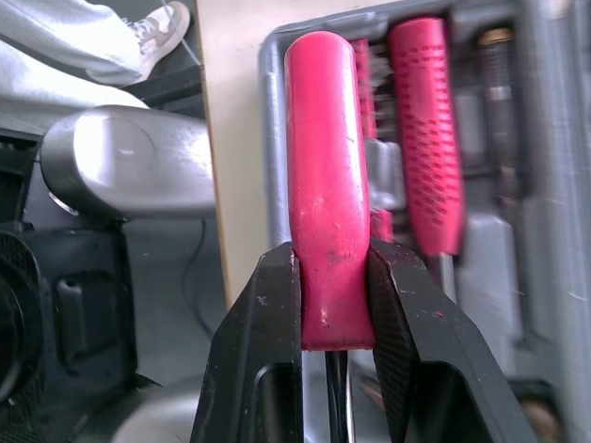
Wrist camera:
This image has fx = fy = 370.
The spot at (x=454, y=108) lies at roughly 15.8 centimetres from the camera.
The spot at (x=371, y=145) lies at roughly 16.0 centimetres from the camera.
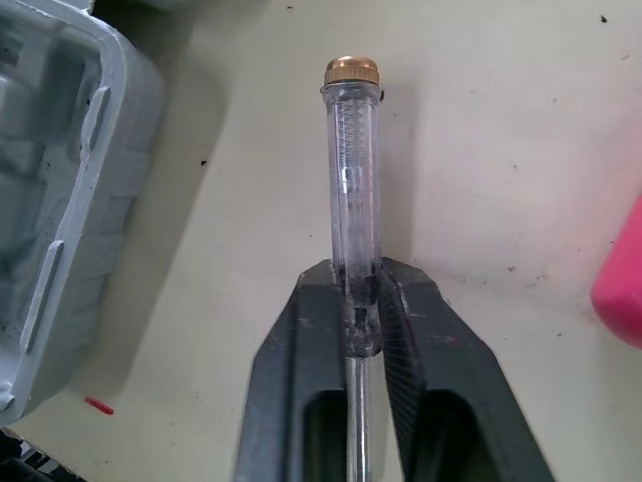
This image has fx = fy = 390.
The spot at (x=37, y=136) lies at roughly 11.7 centimetres from the camera.
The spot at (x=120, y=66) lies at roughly 9.5 centimetres from the camera.
